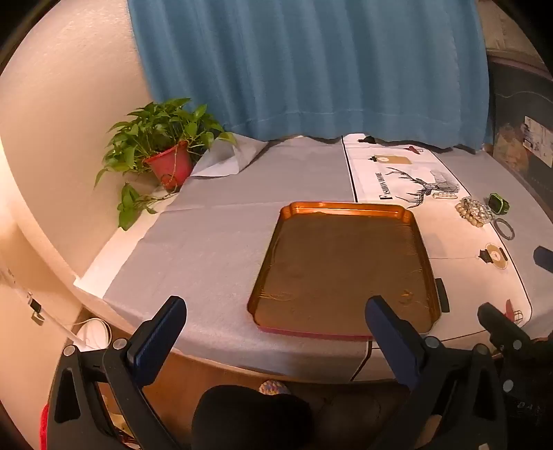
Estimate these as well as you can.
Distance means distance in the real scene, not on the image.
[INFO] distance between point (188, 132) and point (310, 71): 16.7 inches.
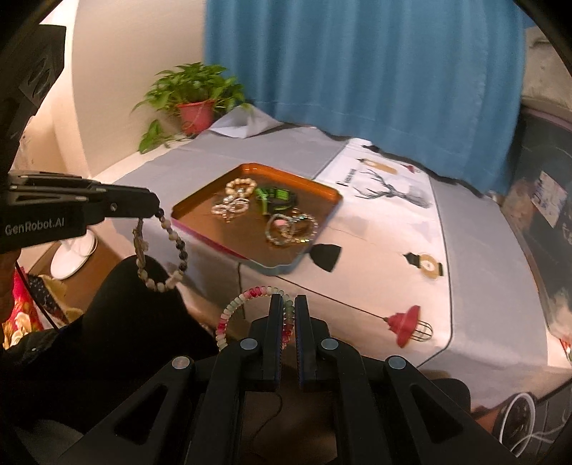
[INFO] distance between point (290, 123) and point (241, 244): 28.0 inches.
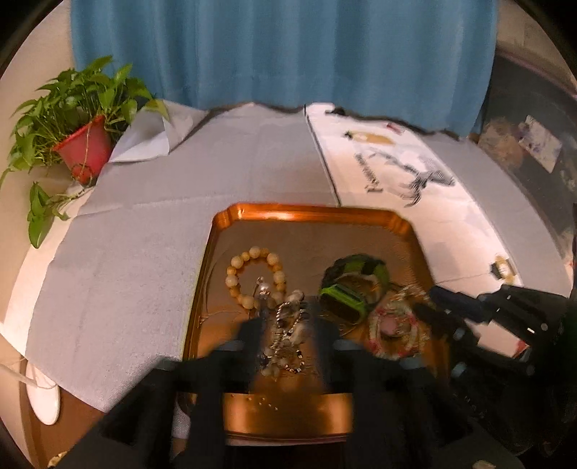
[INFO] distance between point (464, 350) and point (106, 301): 13.8 inches.
